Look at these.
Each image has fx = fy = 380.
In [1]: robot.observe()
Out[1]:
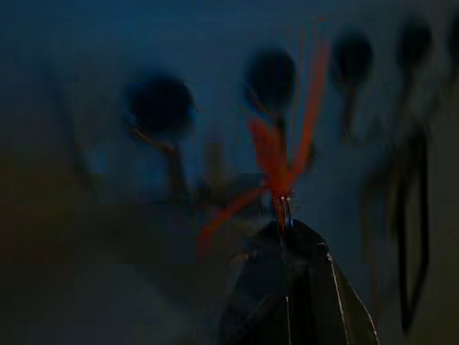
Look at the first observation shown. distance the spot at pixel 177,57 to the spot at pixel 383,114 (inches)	3.7
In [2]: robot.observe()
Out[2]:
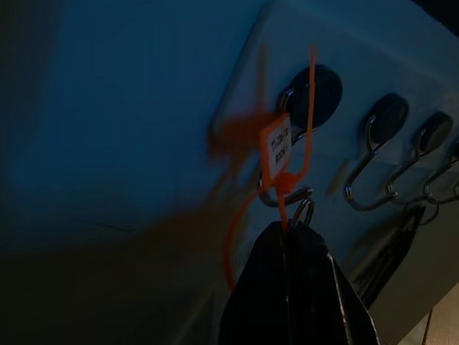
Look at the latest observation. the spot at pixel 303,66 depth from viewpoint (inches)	3.9
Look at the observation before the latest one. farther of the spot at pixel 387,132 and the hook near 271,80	spot at pixel 387,132
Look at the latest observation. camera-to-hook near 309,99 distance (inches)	4.1
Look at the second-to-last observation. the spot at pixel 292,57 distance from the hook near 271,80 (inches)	0.4
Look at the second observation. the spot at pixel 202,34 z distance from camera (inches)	3.3
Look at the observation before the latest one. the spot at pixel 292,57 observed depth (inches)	4.7
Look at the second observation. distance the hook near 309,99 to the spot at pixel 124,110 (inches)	1.9
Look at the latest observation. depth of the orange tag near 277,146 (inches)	4.0
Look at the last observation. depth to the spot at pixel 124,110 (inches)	3.4
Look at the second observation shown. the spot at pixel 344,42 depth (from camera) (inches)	4.0
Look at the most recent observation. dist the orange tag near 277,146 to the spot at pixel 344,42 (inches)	1.3
